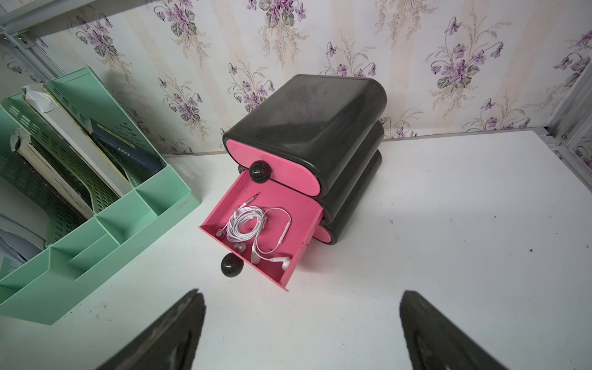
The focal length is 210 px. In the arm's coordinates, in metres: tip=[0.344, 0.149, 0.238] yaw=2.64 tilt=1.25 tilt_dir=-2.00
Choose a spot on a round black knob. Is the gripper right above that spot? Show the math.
Round black knob: pixel (231, 266)
Spot straight below the gripper: (339, 365)
Offset right in the picture ~ -0.127 m
Offset up in the picture ~ 0.092 m
Picture right, in the arm's axes = (cos(yaw), sin(yaw)) = (cos(2.64), sin(2.64)) = (-0.877, 0.481)
Picture up, in the arm's axes = (-sin(yaw), cos(yaw)) = (-0.481, -0.877)
Move = offset right * picture right + offset up * picture up = -0.127 * (-0.877, 0.481) + 0.092 * (-0.481, -0.877) = (0.067, -0.142) m
Goal = tip + move = (0.344, 0.149) + (0.067, -0.142) = (0.411, 0.007) m
Length of the move = sqrt(0.067**2 + (-0.142)**2) = 0.157 m
Lined up (within 0.02 m)? 0.157 >= 0.02, so no
